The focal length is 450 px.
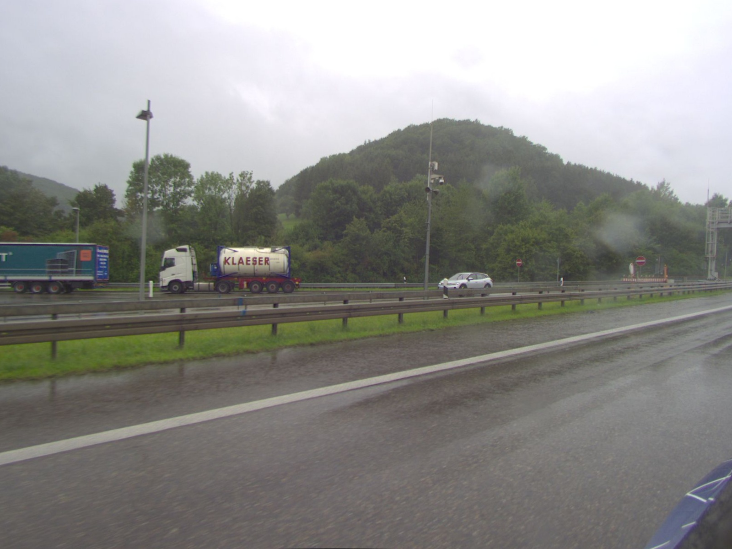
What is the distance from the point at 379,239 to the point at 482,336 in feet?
225

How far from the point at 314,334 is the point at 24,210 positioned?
87.0m

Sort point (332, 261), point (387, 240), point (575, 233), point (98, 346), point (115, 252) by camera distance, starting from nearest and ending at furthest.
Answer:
1. point (98, 346)
2. point (575, 233)
3. point (115, 252)
4. point (332, 261)
5. point (387, 240)

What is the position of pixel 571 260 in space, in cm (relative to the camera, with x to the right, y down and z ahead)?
(2460, -169, 5638)

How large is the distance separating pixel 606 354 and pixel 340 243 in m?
72.0

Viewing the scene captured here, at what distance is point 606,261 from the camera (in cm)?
5855

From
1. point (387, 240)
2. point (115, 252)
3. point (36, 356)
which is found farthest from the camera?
point (387, 240)

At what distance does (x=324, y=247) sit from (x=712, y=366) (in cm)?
7148

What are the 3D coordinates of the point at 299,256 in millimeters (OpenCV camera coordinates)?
(-10920, -2794, 73762)

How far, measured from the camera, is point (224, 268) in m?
37.1

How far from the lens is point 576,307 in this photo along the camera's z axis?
1819cm

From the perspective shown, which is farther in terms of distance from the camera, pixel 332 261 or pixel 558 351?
pixel 332 261

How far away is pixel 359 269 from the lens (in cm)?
7742

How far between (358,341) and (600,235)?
57720 mm

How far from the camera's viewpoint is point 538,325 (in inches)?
495

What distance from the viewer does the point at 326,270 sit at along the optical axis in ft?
247

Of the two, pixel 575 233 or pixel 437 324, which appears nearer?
pixel 437 324

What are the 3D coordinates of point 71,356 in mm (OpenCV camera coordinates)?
(-5395, 1449, 7998)

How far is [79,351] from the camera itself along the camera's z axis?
327 inches

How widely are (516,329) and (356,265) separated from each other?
218 feet

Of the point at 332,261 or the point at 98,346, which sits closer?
the point at 98,346

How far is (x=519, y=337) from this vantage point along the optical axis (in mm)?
10391

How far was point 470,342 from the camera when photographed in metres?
9.60
